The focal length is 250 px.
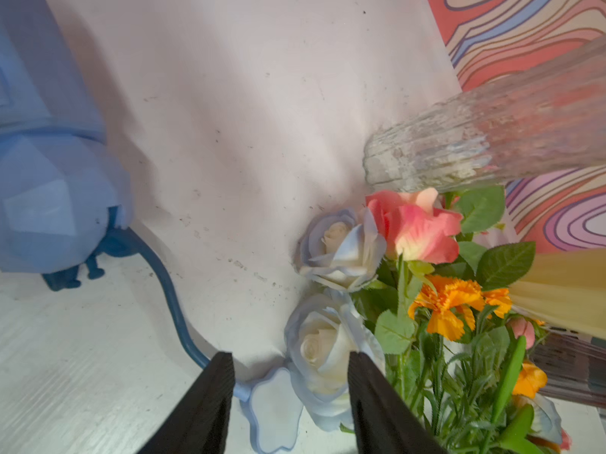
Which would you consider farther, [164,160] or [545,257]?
[545,257]

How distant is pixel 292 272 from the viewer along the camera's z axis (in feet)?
0.673

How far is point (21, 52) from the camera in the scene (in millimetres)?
77

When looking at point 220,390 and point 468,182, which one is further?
point 468,182

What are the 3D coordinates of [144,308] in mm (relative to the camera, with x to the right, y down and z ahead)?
(-92, 44, 141)

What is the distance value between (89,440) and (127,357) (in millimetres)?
37

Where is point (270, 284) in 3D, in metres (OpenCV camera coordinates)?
(-0.025, 0.041, 0.192)

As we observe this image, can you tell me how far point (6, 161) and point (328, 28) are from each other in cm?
27.6

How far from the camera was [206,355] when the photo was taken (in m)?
0.160

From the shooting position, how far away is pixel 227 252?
0.174m

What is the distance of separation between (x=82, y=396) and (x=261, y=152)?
0.173 meters

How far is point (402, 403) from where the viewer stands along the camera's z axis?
0.071 meters

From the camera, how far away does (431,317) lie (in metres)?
0.236

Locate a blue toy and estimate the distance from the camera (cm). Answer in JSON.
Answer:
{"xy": [31, 220], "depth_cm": 7.9}

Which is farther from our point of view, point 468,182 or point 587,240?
point 587,240

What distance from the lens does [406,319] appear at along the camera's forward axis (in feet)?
0.656

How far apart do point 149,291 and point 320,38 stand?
256mm

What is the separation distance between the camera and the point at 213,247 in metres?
0.168
